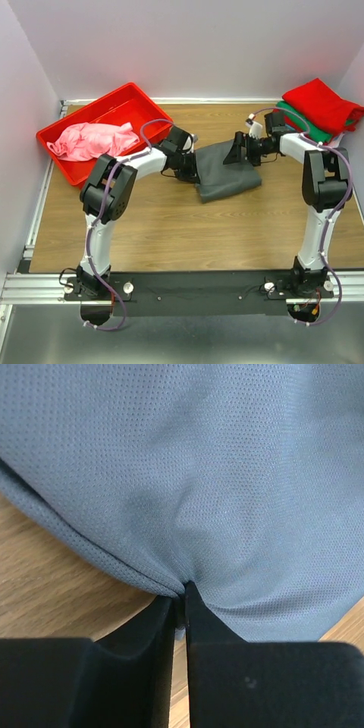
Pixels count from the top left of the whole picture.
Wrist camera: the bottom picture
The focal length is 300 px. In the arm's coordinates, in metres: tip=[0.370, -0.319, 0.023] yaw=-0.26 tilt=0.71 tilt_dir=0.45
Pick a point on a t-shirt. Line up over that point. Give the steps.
T-shirt: at (251, 492)
Where the gripper would land: (179, 587)
Gap right in the image ~ 0.029 m
Gap up in the image ~ 0.048 m
Image right, in the arm's axes = (cos(yaw), sin(yaw)) = (cos(-0.26), sin(-0.26)) = (0.966, -0.257)
Image up, in the arm's axes = (-sin(yaw), cos(yaw)) = (0.257, 0.966)
Move = gap right * image right + gap up * image up = 0.029 * (0.966, -0.257) + 0.048 * (0.257, 0.966) = (0.040, 0.039) m
Target = tip + move = (0.370, -0.319) + (0.040, 0.039) = (0.410, -0.280) m
Length of the move = sqrt(0.040**2 + 0.039**2) = 0.056 m
Lined up before moving (within 0.02 m)? 0.056 >= 0.02, so no
